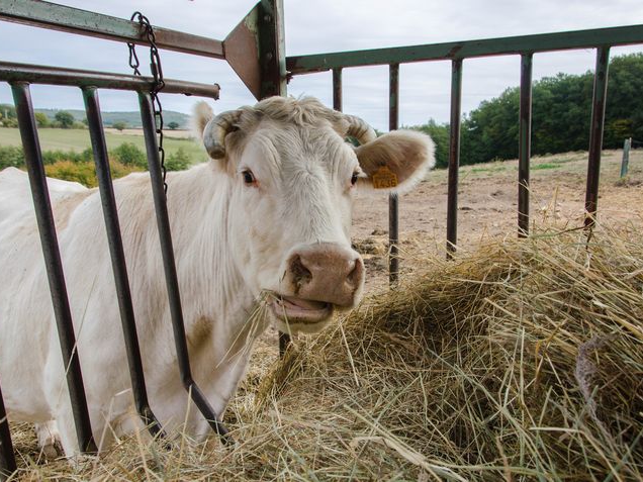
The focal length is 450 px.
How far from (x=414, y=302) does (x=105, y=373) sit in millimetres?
1476

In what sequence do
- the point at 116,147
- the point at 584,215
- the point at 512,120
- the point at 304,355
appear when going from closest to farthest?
the point at 584,215 < the point at 304,355 < the point at 116,147 < the point at 512,120

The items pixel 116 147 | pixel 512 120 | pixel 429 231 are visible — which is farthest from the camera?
pixel 512 120

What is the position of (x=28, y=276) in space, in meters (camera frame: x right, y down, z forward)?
(-1.57, 0.19, 2.40)

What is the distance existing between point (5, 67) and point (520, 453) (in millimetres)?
1667

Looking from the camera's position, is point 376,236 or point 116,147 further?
point 116,147

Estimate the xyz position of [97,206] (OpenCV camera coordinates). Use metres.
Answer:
(-1.17, -0.18, 2.35)

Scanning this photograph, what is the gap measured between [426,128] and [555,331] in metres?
22.6

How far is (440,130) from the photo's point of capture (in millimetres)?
24528

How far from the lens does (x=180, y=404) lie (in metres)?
2.29

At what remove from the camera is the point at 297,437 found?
1.37 meters

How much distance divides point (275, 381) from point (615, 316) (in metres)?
1.77

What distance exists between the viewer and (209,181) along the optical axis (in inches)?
91.5

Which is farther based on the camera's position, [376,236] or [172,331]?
[376,236]

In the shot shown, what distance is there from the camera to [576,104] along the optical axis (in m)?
30.3

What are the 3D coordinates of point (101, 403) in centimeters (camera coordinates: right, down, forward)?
(-102, 75, 208)

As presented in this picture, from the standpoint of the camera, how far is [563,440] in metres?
1.09

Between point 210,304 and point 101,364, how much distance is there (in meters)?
0.55

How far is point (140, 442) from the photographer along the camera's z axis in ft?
3.81

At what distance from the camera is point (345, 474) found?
1.16m

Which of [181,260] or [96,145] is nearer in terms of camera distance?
[96,145]

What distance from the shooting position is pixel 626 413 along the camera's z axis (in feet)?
3.53

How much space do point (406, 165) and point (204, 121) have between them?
1.11 meters
